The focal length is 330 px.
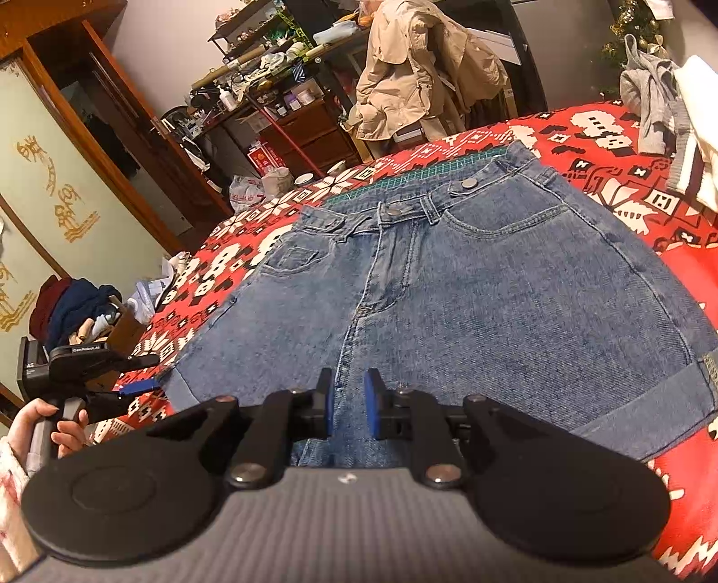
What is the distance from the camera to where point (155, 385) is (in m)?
0.367

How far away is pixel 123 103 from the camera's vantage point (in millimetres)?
1880

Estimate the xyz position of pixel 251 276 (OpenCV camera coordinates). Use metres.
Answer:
(-0.128, -0.026, 0.440)

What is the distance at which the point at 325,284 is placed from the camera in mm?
325

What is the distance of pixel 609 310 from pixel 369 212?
290 millimetres

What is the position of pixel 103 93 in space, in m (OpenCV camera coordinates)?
(-2.125, -1.766, 1.909)

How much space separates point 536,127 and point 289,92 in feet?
5.708

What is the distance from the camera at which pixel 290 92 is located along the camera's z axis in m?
1.676

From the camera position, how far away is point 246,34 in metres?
1.586

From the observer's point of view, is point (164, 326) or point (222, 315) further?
point (164, 326)

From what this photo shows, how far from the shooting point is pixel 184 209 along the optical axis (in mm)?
2813

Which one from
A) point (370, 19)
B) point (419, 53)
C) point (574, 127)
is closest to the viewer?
point (574, 127)

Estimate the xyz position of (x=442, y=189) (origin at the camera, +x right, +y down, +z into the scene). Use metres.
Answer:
(0.103, -0.114, 0.337)

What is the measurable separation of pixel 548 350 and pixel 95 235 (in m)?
2.045

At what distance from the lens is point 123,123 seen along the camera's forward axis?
7.234ft

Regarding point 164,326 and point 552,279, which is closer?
point 552,279

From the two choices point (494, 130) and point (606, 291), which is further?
point (494, 130)

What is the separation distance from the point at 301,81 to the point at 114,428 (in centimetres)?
179.6

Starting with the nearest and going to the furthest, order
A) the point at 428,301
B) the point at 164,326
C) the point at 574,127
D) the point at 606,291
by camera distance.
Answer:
the point at 606,291, the point at 428,301, the point at 574,127, the point at 164,326

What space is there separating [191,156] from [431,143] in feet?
6.560

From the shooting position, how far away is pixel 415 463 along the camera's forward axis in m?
0.058

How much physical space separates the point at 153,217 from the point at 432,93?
1.729 m

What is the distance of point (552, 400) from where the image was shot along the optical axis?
145mm
